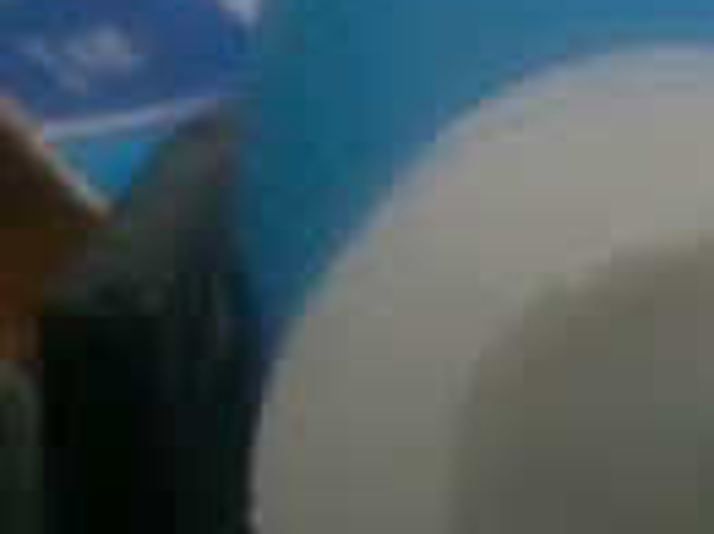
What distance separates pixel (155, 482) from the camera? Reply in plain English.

The camera sees pixel (155, 482) at a depth of 7.9 centimetres.

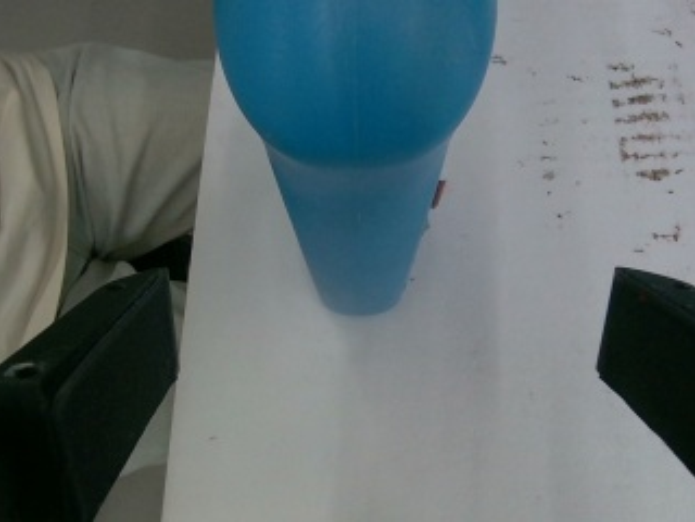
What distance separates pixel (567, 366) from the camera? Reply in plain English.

The camera sees pixel (567, 366) at a depth of 22.1 centimetres.

